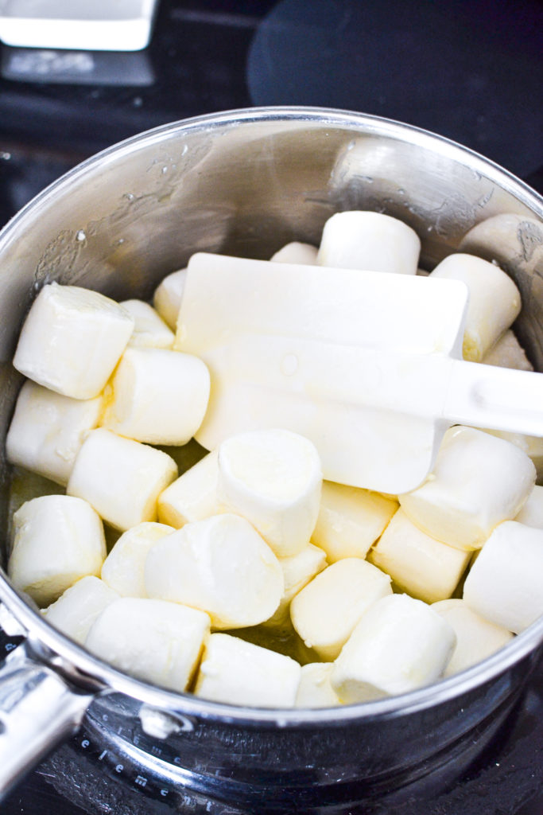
Q: Could you estimate how far the white marshmallow seen at (216,571) is from the camera? Answer in a sentence.
A: The white marshmallow seen at (216,571) lies at roughly 29.0 centimeters from the camera.
Q: At what distance from the camera does the spot at (483,287) appear? Answer in a sentence.
A: The camera is separated from the spot at (483,287) by 34.9 centimeters.
Q: I'm wondering how far the white marshmallow seen at (216,571) is from the spot at (483,287). Answer in a sentence.
A: In the real scene, the spot at (483,287) and the white marshmallow seen at (216,571) are separated by 12.4 centimeters, point to point.
Q: Estimate the true distance between the spot at (455,403) and the spot at (89,559). Answer in a sentence.
A: The estimated distance from the spot at (89,559) to the spot at (455,403) is 10.9 centimeters.
